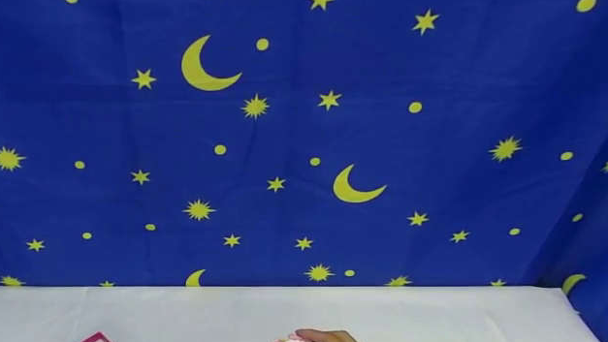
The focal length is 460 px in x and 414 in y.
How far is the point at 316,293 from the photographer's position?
0.742m

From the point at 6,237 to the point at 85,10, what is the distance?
0.384m

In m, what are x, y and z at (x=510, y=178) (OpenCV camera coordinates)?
(0.266, 0.016, 0.694)

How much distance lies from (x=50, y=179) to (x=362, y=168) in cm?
42.0

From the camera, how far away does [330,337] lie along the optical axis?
0.525 m

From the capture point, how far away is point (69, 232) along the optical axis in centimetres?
62.2

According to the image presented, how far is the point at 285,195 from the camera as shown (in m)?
0.660

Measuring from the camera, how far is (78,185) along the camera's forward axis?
0.582 meters

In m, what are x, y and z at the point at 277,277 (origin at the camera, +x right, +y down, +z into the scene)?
(-0.041, 0.193, 0.744)

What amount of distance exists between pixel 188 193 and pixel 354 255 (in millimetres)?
280

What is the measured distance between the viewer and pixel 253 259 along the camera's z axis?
0.718 metres

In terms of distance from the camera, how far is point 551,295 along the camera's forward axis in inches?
32.12

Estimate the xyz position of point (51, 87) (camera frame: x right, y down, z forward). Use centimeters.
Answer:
(-28.8, -11.1, 49.6)

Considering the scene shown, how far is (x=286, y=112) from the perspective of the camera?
58.8 cm

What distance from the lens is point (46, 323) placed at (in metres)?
0.617
